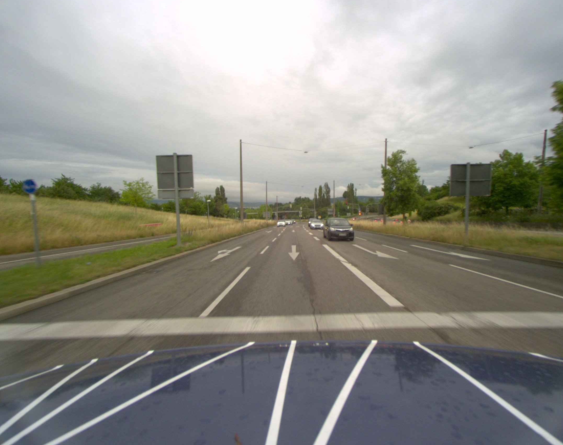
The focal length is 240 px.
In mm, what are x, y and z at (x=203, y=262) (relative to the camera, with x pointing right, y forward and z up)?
(-3045, 9679, -1582)

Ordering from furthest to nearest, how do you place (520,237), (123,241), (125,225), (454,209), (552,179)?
1. (454,209)
2. (125,225)
3. (123,241)
4. (520,237)
5. (552,179)

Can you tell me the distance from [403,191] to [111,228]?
83.5 ft

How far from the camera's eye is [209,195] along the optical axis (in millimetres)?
49586

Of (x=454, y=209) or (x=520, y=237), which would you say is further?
(x=454, y=209)

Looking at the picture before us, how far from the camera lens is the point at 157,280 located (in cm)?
716

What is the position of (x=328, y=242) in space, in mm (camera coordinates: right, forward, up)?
(3240, 15910, -1369)

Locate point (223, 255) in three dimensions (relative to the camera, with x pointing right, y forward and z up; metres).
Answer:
(-2.61, 11.14, -1.53)

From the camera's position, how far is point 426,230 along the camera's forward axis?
1666 cm

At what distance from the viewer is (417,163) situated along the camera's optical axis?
22350mm

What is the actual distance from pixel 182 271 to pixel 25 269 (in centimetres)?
456

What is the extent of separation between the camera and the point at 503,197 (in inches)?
1301

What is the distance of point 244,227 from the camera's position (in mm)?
28017

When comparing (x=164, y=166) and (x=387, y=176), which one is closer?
(x=164, y=166)

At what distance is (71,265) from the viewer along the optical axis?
336 inches

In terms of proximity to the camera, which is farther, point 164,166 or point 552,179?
point 164,166

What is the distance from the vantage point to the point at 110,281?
657 cm

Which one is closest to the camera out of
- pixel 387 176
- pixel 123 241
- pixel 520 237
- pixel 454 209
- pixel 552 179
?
pixel 552 179

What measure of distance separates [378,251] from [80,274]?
1182 centimetres

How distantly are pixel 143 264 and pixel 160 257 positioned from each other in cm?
131

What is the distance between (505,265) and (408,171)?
16077 millimetres

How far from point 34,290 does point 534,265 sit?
14.4 m

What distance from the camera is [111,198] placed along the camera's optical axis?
77173mm
